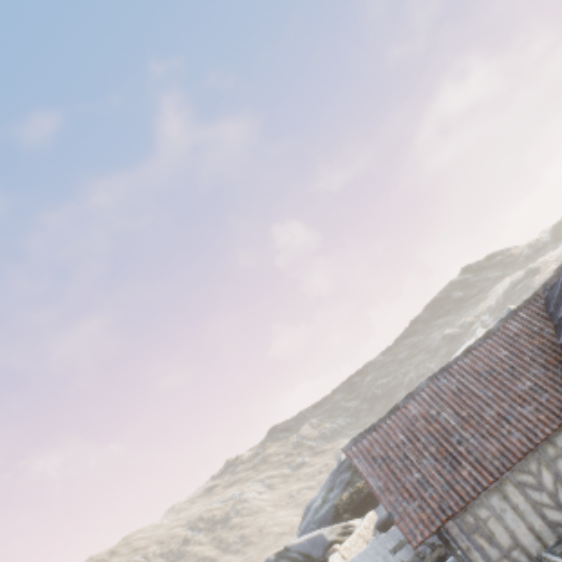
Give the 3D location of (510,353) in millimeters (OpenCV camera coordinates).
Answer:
(6758, 2145, 15924)

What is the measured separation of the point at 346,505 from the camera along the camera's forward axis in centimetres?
3380

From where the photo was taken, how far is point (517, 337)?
1623 centimetres

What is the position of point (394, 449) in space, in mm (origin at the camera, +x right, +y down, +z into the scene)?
(3273, 4805, 15589)

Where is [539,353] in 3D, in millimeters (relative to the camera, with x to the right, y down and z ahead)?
(7314, 2057, 15204)

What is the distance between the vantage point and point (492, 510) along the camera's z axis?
12.9 meters

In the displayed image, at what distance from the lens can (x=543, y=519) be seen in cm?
1266

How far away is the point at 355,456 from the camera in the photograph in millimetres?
16301

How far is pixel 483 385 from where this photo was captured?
1552 cm

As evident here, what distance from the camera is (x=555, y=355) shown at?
1485 centimetres

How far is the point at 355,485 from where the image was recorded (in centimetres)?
3488

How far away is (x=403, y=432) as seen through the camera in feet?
52.1
